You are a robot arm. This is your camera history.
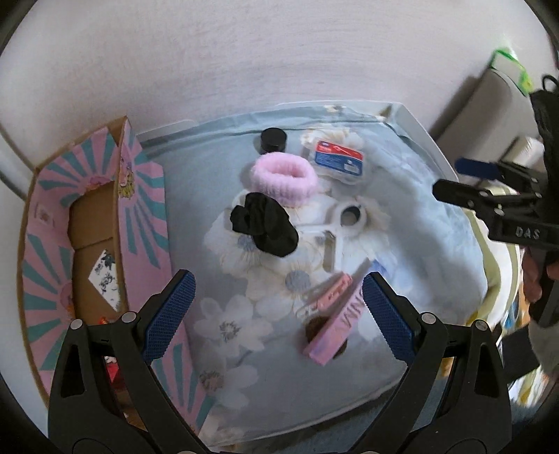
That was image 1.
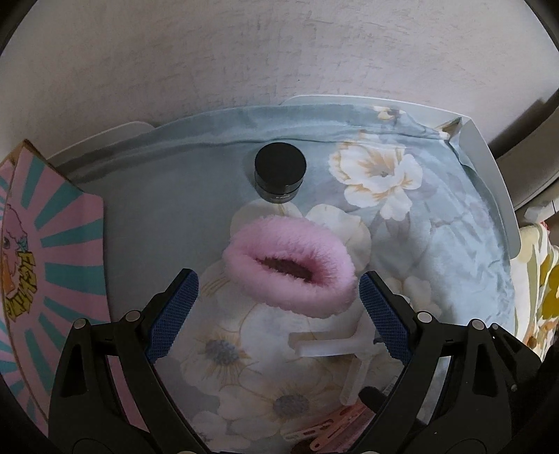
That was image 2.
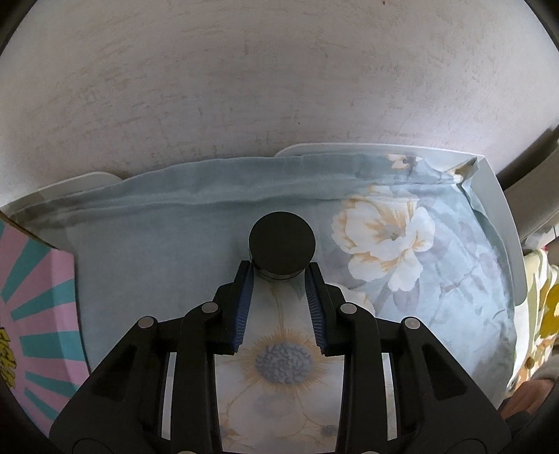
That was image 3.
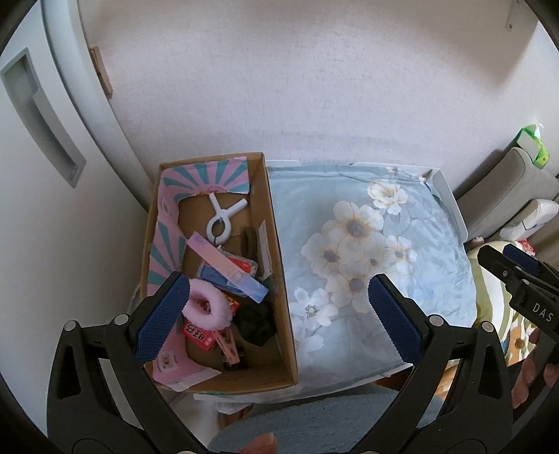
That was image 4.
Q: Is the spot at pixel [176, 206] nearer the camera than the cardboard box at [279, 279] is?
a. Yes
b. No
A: b
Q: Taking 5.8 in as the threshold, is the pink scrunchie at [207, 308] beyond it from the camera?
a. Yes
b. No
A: a
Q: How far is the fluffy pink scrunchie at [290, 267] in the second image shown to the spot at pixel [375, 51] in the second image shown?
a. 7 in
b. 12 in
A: a
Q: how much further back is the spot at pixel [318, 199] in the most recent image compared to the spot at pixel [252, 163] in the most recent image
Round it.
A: 3 in
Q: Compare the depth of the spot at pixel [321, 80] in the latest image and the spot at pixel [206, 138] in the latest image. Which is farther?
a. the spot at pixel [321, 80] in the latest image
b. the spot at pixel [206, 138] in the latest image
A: b
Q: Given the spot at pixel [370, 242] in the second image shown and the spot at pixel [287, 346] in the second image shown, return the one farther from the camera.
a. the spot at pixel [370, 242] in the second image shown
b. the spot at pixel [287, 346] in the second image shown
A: a
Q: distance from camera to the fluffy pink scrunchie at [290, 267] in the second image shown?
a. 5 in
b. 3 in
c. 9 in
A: a
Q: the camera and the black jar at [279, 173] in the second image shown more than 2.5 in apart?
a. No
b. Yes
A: b
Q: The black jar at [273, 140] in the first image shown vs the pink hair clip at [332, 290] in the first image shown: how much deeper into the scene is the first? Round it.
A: 2 in
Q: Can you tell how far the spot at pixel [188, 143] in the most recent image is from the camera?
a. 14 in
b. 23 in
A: a
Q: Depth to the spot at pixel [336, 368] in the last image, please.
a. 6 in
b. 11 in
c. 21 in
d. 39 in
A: b
